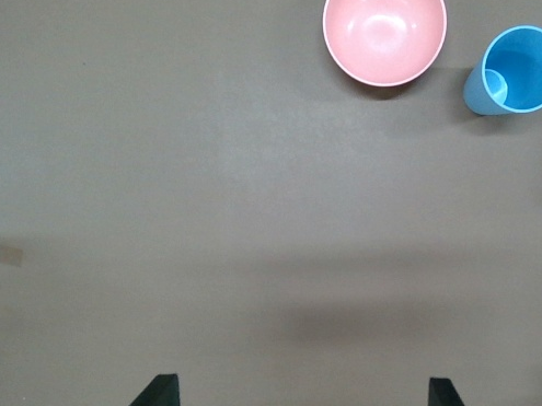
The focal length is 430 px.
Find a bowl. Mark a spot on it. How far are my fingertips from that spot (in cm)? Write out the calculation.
Where the fingertips would meet: pixel (307, 386), depth ≈ 16.4 cm
Bowl: pixel (384, 14), depth ≈ 49.3 cm
Ahead = object depth - fingertip depth = 49.3 - 16.4 = 32.9 cm
Right of the fingertips ≈ 6.8 cm
Down from the fingertips ≈ -31.5 cm
Straight-line distance = √(ahead² + right² + down²) = √(32.9² + 6.8² + (-31.5)²) = 46.1 cm
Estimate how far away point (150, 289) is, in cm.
54.6
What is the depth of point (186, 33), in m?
0.510
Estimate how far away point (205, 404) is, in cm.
56.5
